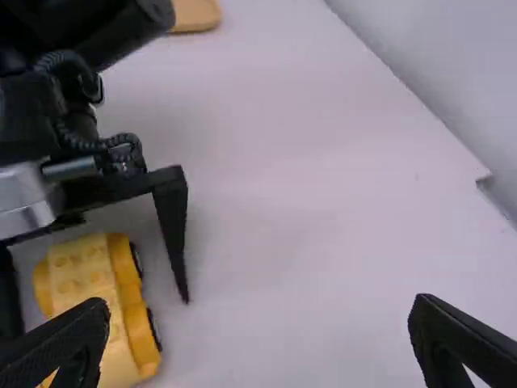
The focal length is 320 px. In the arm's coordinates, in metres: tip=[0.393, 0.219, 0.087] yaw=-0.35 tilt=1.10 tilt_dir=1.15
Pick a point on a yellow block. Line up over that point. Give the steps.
Yellow block: pixel (83, 268)
Spot straight below the gripper: (237, 374)
Offset right in the image ≈ -0.093 m
Offset up in the image ≈ 0.047 m
Image right, in the arm's axes = (cos(yaw), sin(yaw)) = (cos(-0.35), sin(-0.35)) = (0.939, -0.343)
Image up, in the arm's axes = (-sin(yaw), cos(yaw)) = (0.343, 0.939)
Move = offset right · image right + offset up · image up = -0.093 · (0.939, -0.343) + 0.047 · (0.343, 0.939) = (-0.071, 0.076) m
New position = tip + move = (0.393, 0.219) + (-0.071, 0.076) = (0.322, 0.295) m
Length of the move = √((-0.071)² + 0.076²) = 0.104 m
Lined up before moving (within 0.02 m)? 0.104 ≥ 0.02, so no
